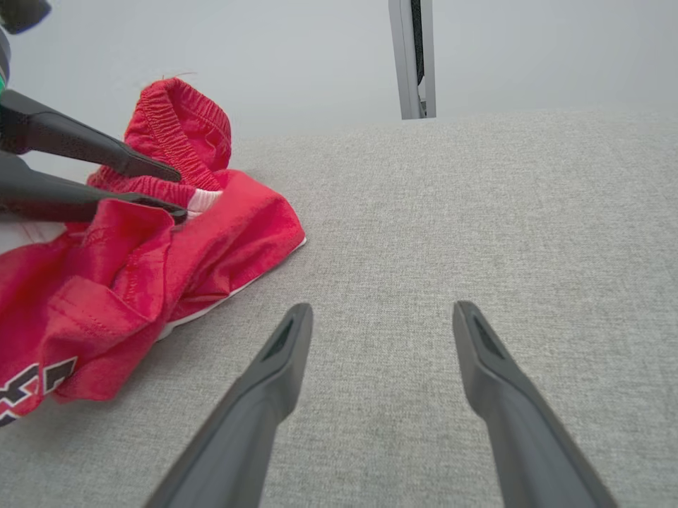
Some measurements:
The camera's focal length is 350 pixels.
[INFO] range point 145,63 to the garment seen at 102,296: 732 millimeters
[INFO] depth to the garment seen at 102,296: 150 millimeters
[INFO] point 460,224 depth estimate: 204 millimeters
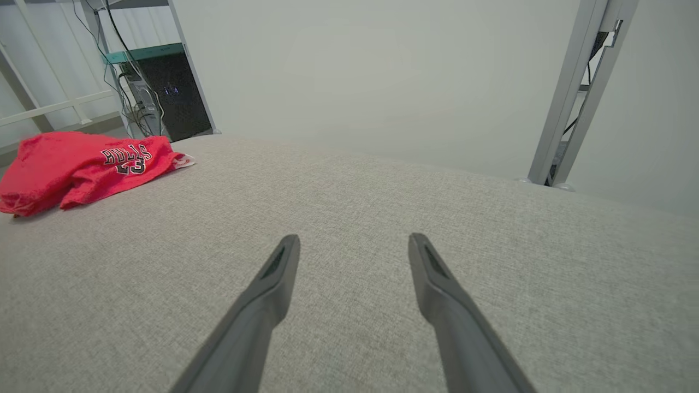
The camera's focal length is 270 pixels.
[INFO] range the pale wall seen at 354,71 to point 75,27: 2374 millimeters
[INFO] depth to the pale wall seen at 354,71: 584 millimeters
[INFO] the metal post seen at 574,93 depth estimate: 424 millimeters
